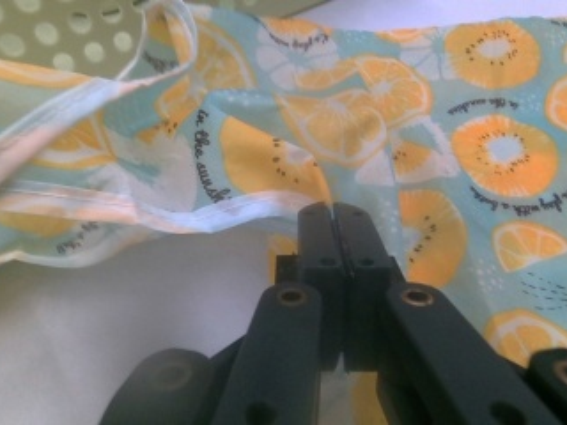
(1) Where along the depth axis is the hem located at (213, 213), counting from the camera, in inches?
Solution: Approx. 4.8 in
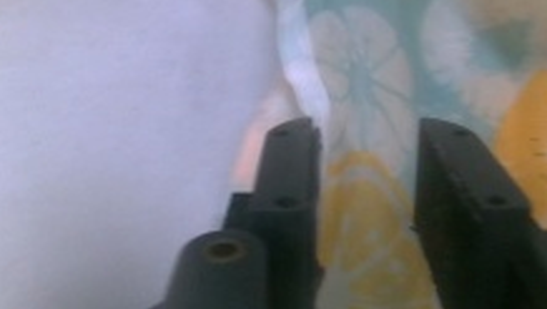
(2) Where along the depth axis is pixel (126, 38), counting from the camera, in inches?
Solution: Approx. 6.2 in
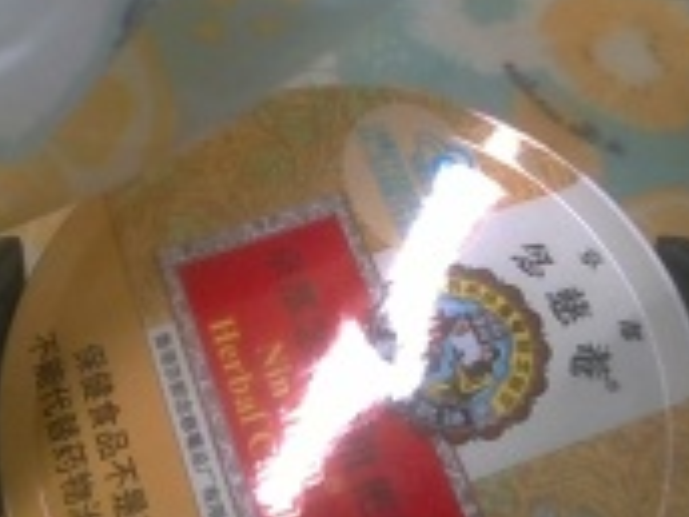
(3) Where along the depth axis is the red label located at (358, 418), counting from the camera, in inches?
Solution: Approx. 2.9 in
